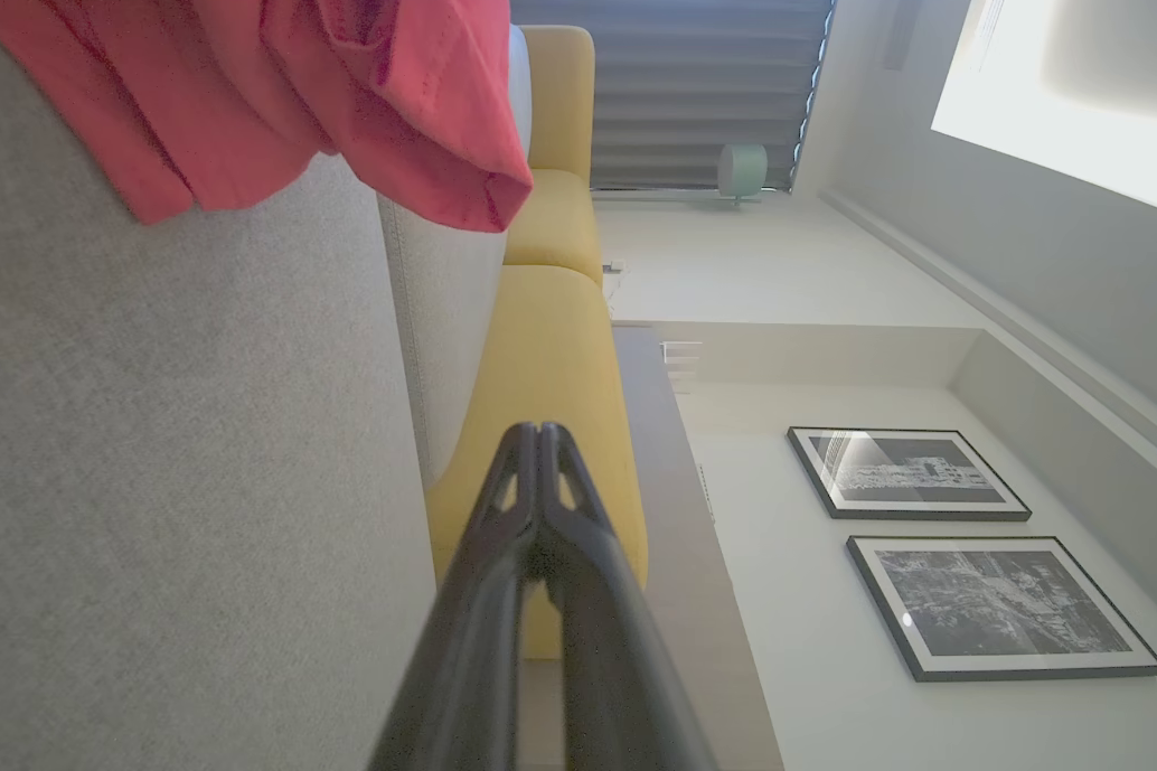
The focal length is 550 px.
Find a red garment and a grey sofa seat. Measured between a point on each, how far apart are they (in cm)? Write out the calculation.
Red garment: pixel (203, 75), depth ≈ 14.7 cm
Grey sofa seat: pixel (128, 576), depth ≈ 16.0 cm
Difference across the image ≈ 14.6 cm
Depth difference = 16.0 − 14.7 = 1.3 cm
Straight-line distance = √(difference across the image² + depth difference²) = √(14.6² + 1.3²) = 14.7 cm
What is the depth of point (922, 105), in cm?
275.3
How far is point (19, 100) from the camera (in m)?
0.12
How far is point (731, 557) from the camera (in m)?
1.51
